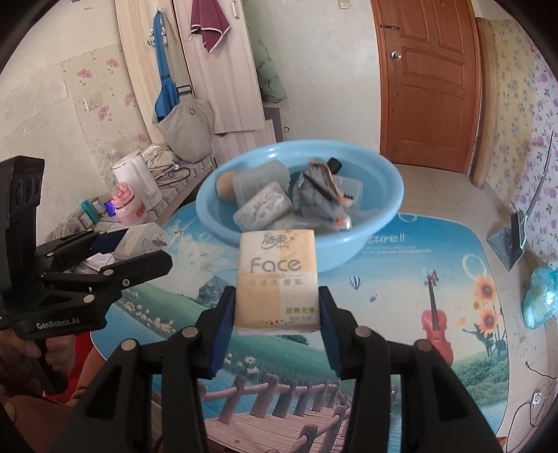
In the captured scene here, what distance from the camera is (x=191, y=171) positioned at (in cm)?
85.3

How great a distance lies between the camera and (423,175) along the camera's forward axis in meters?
1.265

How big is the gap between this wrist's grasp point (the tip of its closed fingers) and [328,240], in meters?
0.056

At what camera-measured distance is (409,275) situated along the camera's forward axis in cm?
21.9

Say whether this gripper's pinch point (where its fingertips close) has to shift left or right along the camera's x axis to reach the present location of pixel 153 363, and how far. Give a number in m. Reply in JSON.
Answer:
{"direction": "left", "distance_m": 0.048}

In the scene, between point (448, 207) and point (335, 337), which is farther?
point (448, 207)

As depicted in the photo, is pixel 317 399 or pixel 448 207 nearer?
pixel 317 399

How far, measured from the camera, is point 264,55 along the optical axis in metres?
0.864

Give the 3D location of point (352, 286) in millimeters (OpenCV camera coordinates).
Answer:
(84, 57, 225)

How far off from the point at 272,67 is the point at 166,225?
106.9 cm

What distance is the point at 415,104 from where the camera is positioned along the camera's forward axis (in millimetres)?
1055

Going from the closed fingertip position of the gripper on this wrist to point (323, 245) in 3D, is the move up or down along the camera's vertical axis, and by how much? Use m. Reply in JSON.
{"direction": "up", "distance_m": 0.029}

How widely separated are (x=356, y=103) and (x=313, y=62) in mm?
416

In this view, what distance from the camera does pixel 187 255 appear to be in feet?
1.007

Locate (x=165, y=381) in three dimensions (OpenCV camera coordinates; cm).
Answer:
(-3.4, 4.5, 4.8)

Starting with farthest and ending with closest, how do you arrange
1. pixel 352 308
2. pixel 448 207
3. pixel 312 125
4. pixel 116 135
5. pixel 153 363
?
pixel 312 125 > pixel 448 207 > pixel 116 135 > pixel 352 308 > pixel 153 363

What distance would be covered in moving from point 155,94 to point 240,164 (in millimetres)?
967

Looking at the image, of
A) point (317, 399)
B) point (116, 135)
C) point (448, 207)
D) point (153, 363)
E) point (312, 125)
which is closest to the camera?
point (153, 363)

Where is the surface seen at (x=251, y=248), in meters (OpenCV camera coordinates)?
(-0.015, 0.008, 0.125)

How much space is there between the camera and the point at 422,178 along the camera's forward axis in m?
1.242

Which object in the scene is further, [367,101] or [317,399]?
[367,101]

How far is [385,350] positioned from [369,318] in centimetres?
14.8

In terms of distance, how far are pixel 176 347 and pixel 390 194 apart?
0.223 m

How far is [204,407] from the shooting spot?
0.145 meters

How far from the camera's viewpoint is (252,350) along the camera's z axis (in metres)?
0.188

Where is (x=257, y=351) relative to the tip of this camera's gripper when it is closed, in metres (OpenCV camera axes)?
(-0.019, 0.076, 0.058)

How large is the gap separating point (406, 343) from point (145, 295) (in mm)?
329
